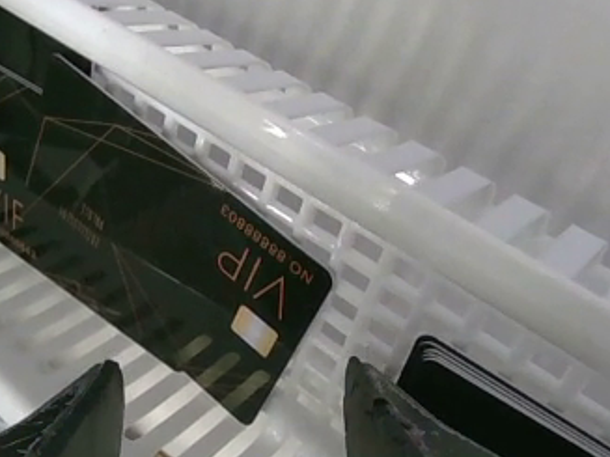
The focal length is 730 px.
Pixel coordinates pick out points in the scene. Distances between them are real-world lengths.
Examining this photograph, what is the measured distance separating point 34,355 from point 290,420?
2.65 inches

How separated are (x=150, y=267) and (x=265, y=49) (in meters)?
0.063

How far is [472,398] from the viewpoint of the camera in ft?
0.457

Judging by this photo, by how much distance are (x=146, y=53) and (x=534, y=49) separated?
0.293 ft

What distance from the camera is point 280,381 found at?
0.175 metres

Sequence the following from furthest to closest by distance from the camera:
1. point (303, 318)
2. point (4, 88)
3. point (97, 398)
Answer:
1. point (4, 88)
2. point (303, 318)
3. point (97, 398)

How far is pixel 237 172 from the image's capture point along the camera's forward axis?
16.2 cm

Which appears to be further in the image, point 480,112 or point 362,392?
point 480,112

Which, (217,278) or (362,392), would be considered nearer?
(362,392)

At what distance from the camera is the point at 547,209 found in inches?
6.30

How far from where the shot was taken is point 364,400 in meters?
0.125

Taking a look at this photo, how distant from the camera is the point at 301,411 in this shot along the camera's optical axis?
178 mm

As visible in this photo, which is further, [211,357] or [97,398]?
[211,357]

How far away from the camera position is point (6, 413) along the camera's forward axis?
0.170 meters

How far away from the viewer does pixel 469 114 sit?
167 millimetres

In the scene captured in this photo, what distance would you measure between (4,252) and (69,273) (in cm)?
2.5

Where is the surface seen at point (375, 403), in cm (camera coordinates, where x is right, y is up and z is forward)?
(1.1, -2.9, 11.9)

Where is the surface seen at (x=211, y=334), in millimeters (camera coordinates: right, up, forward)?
(-23, -26, 176)

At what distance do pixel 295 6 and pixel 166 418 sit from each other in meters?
0.107

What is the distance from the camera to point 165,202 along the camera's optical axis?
17.1cm

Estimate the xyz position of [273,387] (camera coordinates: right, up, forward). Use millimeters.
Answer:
(-8, -38, 174)

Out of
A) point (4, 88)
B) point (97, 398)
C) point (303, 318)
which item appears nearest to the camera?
point (97, 398)
